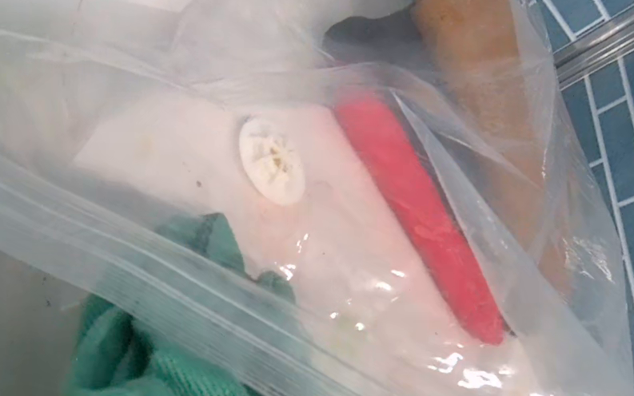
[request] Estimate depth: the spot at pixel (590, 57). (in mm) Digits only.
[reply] 764
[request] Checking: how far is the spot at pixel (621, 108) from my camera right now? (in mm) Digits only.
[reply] 728
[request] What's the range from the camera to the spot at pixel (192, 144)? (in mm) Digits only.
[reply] 311
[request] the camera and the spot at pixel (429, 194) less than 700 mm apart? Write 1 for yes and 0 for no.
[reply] 1
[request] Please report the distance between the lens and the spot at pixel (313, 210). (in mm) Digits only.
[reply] 352
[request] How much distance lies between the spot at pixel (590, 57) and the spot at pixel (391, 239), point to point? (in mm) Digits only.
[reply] 541
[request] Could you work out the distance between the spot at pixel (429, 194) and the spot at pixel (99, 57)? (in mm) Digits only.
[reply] 204
